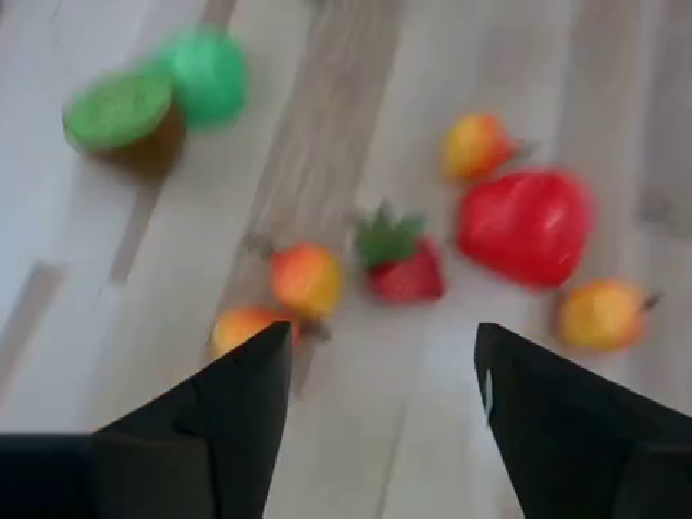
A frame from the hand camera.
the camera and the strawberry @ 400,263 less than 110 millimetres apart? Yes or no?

No.

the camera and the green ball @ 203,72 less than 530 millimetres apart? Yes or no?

Yes.

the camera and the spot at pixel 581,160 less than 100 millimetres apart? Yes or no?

No.

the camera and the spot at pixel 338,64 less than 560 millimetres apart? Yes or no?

Yes.

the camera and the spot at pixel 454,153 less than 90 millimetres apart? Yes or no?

No.

